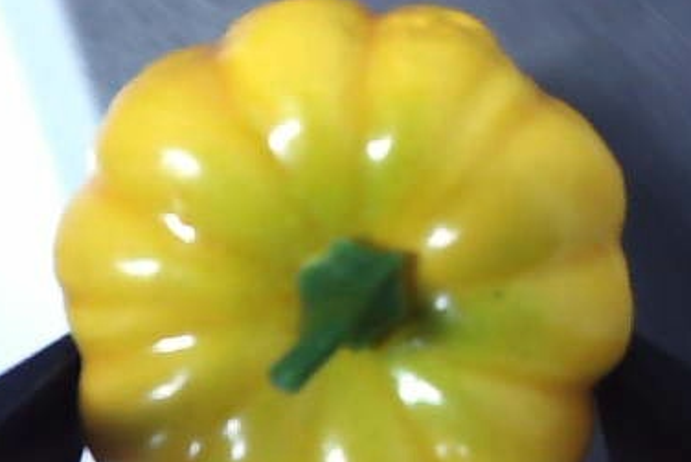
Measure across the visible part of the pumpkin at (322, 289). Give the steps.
Physical span ≈ 6.9 cm
Edges: (65, 289), (627, 289)
Span in the image = 627 - 65 = 562 px
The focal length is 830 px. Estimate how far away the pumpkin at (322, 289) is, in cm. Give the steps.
Distance from the camera = focal length · physical span / span in the image = 830 · 6.9 / 562 = 10.2 cm
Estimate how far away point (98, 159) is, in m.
0.108
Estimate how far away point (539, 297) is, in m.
0.098
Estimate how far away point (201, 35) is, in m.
0.210
